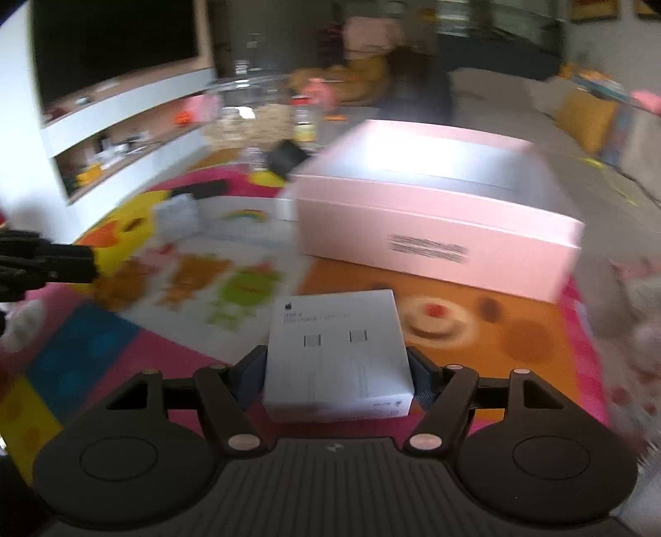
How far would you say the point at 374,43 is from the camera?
194.4cm

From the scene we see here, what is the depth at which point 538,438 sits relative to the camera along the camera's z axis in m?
0.050

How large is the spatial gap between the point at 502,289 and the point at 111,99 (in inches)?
95.30

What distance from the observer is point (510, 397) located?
0.221 feet

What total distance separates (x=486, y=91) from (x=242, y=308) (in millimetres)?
2103

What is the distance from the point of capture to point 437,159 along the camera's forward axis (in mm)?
337

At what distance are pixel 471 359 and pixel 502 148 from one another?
263 mm

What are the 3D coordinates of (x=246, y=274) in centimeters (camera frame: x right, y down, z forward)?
(-7.1, -0.4, 23.9)

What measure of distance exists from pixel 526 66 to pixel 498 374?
2378 millimetres

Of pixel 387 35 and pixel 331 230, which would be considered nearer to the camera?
pixel 331 230

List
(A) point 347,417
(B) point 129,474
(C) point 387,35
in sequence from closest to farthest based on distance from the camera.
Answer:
(B) point 129,474, (A) point 347,417, (C) point 387,35

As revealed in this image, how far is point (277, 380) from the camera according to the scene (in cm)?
11.8

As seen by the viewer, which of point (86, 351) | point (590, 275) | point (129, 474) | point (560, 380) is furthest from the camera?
point (590, 275)

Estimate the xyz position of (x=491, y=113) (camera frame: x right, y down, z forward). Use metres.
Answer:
(0.744, -0.782, 1.172)

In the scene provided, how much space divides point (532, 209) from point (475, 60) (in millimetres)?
2220

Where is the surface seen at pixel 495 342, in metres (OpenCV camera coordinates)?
(0.100, 0.040, 0.171)

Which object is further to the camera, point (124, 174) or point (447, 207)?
point (124, 174)

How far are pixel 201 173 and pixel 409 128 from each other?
0.313 metres

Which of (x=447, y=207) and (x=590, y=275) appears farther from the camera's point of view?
(x=590, y=275)

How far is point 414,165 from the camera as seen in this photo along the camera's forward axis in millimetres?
352

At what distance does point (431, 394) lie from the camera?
0.096 meters

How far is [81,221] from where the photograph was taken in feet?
4.747

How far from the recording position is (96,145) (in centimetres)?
158.3
